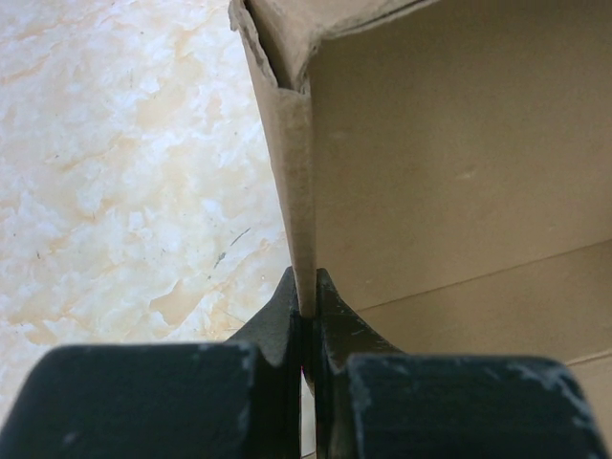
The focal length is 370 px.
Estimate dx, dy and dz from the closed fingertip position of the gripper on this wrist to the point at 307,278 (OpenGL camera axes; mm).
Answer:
(-2, 6, 47)

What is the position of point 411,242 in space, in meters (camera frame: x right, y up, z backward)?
(0.050, -0.006, -0.184)

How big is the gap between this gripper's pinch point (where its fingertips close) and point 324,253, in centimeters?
3.0

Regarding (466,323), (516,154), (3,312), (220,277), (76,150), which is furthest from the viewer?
(76,150)

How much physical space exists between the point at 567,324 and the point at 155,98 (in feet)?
1.166

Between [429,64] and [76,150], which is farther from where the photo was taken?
[76,150]

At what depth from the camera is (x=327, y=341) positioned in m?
0.079

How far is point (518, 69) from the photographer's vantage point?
0.126 meters

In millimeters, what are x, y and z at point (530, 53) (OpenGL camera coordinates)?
(73, 59, -123)

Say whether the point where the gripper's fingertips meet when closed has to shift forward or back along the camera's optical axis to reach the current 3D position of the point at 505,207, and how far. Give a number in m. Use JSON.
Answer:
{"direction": "forward", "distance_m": 0.030}

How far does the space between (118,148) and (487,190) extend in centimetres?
30.0

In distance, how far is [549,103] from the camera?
13.9 cm

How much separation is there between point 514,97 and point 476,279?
4.78 inches

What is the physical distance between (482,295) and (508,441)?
0.687ft

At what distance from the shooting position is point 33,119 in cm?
35.2

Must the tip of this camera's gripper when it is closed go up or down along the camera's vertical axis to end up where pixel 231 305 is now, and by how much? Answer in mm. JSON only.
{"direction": "down", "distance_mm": 35}

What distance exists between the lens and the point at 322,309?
0.102 m

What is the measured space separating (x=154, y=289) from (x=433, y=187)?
0.220 m

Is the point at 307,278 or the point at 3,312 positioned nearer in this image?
the point at 307,278

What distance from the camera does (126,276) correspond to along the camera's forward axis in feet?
0.948

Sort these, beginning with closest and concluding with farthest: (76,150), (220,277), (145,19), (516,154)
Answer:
1. (516,154)
2. (220,277)
3. (76,150)
4. (145,19)

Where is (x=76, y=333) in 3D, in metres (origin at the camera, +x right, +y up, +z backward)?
(-0.179, -0.079, -0.282)

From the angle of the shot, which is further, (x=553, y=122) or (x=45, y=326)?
(x=45, y=326)

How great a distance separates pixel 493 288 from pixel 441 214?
7.9 cm

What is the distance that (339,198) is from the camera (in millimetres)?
154

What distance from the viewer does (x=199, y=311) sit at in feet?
0.890

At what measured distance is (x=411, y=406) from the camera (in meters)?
0.031
